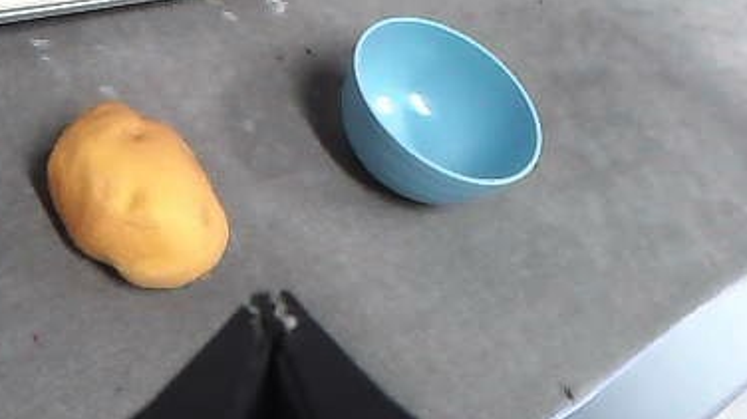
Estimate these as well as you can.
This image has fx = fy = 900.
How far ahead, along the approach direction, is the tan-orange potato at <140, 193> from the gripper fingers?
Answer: 0.256 m ahead.
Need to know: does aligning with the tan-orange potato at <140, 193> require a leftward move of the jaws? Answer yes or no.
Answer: Yes
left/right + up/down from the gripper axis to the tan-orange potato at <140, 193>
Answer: Move 0.058 m left and 0.089 m down.
